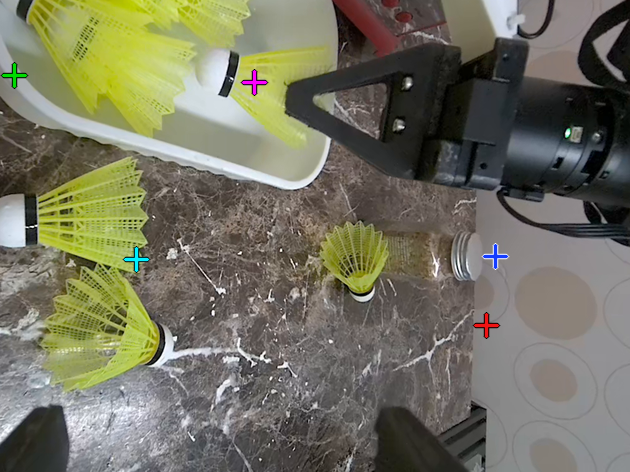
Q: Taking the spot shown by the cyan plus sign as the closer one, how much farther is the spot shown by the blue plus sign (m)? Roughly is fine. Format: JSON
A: {"result_m": 0.62}
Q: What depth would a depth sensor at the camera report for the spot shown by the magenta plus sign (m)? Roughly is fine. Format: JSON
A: {"result_m": 0.24}
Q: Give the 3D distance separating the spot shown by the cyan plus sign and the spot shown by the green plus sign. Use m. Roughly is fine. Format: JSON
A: {"result_m": 0.11}
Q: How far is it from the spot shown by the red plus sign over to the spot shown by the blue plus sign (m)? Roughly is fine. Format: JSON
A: {"result_m": 0.12}
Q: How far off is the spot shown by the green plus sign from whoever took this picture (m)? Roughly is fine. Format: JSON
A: {"result_m": 0.15}
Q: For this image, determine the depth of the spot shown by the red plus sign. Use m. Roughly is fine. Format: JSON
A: {"result_m": 0.84}
